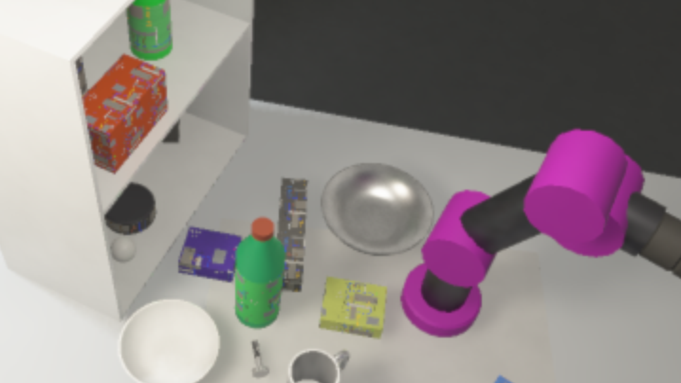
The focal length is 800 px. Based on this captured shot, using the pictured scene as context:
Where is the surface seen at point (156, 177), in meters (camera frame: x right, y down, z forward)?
(-0.310, -0.024, 1.325)

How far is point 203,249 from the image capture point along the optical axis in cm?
121.9

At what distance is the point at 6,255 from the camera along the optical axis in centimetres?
115.6

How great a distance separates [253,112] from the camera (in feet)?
4.762

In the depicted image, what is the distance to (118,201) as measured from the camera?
124.2cm

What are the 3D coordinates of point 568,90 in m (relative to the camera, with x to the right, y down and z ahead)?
(0.759, -0.343, 2.756)

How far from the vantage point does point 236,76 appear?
1.303 metres

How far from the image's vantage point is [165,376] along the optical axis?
1115 millimetres

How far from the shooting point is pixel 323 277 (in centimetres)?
125.2

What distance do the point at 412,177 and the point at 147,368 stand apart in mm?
527

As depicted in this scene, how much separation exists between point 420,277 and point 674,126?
1.792m

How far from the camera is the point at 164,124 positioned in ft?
3.476

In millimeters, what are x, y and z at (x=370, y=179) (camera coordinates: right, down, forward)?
(49, -21, 1357)

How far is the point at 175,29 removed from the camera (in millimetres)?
1178
